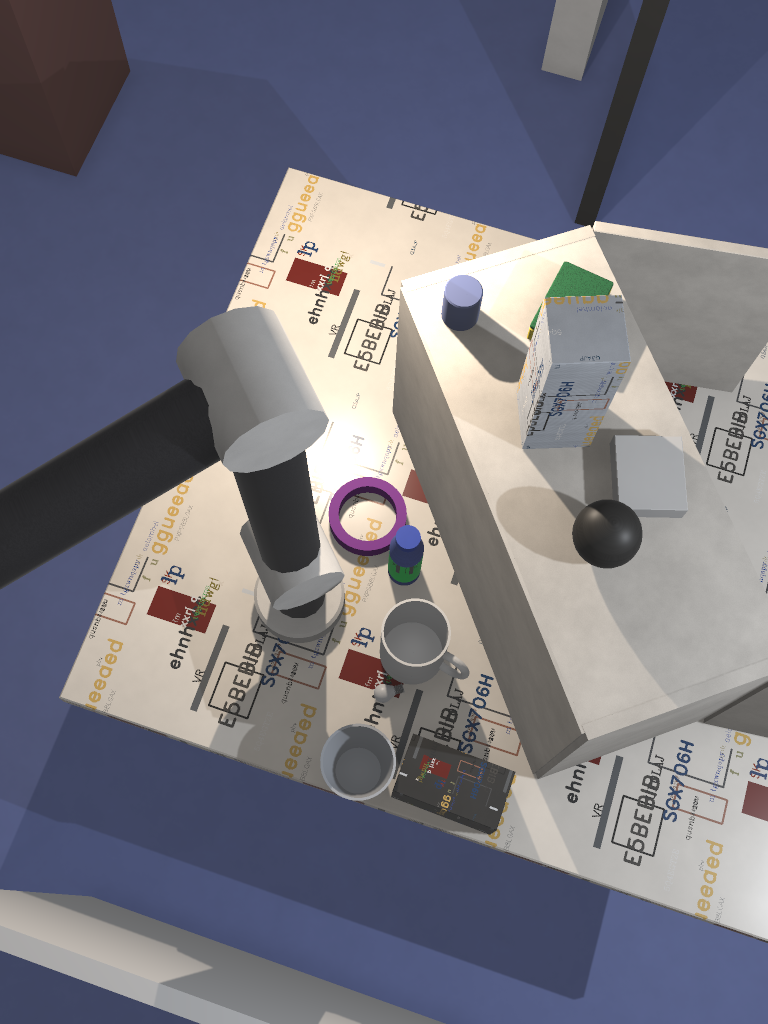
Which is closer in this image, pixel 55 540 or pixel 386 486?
pixel 55 540

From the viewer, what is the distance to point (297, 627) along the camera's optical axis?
1.400 m

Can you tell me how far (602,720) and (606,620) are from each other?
3.92 inches

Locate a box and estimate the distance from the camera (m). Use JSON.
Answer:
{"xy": [649, 474], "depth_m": 1.142}

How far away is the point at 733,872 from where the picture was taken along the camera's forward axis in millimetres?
1345

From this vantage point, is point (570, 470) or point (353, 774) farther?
point (353, 774)

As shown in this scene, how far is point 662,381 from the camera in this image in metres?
1.205

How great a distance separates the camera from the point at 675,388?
1.562 metres

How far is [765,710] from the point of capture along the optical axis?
1.275m

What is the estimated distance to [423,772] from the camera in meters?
1.306

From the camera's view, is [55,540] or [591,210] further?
[591,210]

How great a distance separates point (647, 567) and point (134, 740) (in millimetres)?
1196

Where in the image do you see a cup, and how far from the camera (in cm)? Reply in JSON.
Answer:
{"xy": [358, 762], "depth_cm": 137.6}

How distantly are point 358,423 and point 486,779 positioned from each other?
51.3 cm

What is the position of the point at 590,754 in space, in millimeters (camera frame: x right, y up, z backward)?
(236, -277, -1283)

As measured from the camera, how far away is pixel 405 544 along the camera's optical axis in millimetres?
1334

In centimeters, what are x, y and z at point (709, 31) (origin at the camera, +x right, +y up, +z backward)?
(75.4, 111.3, -259.9)

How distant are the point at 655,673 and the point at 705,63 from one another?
194.5 cm

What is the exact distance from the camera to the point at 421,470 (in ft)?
4.811
